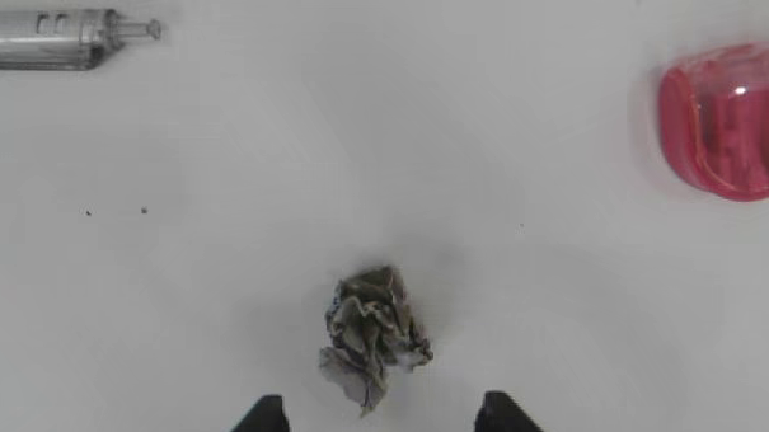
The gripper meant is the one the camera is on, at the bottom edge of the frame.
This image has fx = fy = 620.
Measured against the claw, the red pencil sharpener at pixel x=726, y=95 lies right.
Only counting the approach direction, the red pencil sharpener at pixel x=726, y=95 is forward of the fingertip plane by 6.6cm.
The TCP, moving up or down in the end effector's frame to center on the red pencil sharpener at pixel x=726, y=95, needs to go 4.9cm up.
